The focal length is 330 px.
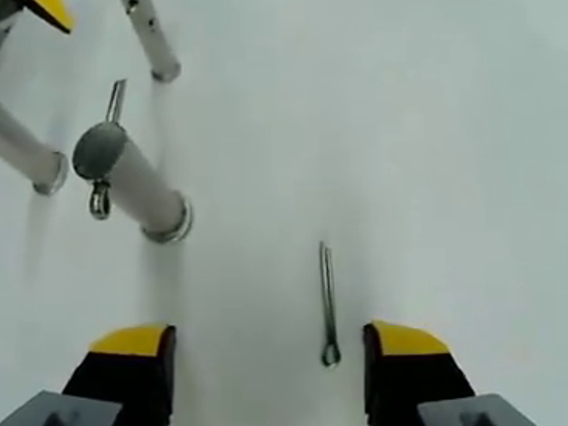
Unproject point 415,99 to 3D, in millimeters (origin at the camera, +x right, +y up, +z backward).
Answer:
(75, 61, -166)

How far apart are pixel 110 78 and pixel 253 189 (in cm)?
12.4

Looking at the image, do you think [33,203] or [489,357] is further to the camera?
[33,203]

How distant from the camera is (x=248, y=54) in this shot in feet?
0.582

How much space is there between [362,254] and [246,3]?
0.602 ft

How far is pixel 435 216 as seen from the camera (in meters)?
0.144

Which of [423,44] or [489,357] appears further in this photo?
[423,44]

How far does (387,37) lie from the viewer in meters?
0.182

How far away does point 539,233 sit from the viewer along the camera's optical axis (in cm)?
13.9

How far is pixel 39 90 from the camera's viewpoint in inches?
6.95

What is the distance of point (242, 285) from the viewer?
13.5cm

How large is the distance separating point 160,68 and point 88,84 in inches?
2.31

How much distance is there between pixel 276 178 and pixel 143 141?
0.243ft

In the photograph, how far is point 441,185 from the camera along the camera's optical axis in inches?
5.86

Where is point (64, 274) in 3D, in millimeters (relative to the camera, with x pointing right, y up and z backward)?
(-108, -34, -135)

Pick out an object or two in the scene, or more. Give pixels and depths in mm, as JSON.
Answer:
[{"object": "table", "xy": [367, 84], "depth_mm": 169}]

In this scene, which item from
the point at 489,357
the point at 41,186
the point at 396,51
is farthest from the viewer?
the point at 396,51

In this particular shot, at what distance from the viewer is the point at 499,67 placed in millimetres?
176
